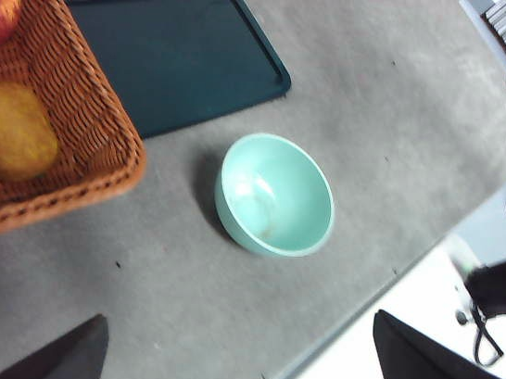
[request] Which one is the hand closer to, the black tray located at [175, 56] or the brown wicker basket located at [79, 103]?
[reply] Of the black tray and the brown wicker basket, the manipulator's fingertips sit nearer to the brown wicker basket.
[request] how far are the fingertips from the golden fruit in inches?
[reply] Right now, the golden fruit is 10.0 inches from the gripper tips.
